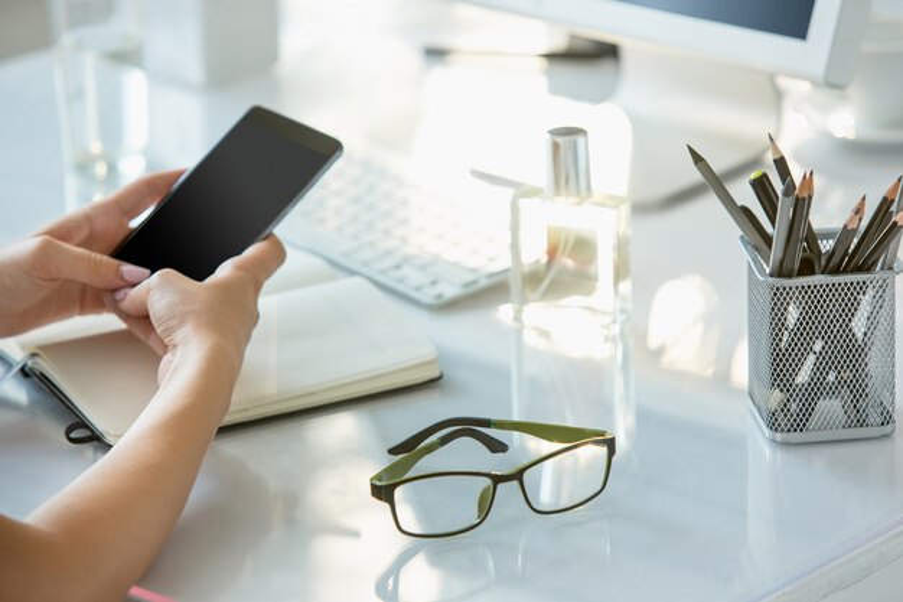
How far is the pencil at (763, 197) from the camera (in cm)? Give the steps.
Edge pixels: (750, 177), (774, 226)
Actual span across the view ≈ 3.3 cm
Span in the image = √((774 − 750)² + (226 − 177)²) = 55 px
Focal length ≈ 2340 px
Depth = focal length × actual span / span in the image = 2340 × 3.3 / 55 = 140.4 cm
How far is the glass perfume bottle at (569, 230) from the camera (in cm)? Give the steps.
Edge pixels: (561, 126), (561, 325)
Actual span across the view ≈ 13.5 cm
Span in the image = 325 − 126 = 199 px
Depth = focal length × actual span / span in the image = 2340 × 13.5 / 199 = 158.7 cm
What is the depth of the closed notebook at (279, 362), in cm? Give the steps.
Edge pixels: (1, 340), (438, 376)
Actual span across the view ≈ 28.3 cm
Span in the image = √((438 − 1)² + (376 − 340)²) = 438 px
Depth = focal length × actual span / span in the image = 2340 × 28.3 / 438 = 151.2 cm
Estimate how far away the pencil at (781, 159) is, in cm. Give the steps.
Edge pixels: (767, 134), (786, 182)
Actual span across the view ≈ 3.1 cm
Span in the image = √((786 − 767)² + (182 − 134)²) = 52 px
Depth = focal length × actual span / span in the image = 2340 × 3.1 / 52 = 139.5 cm
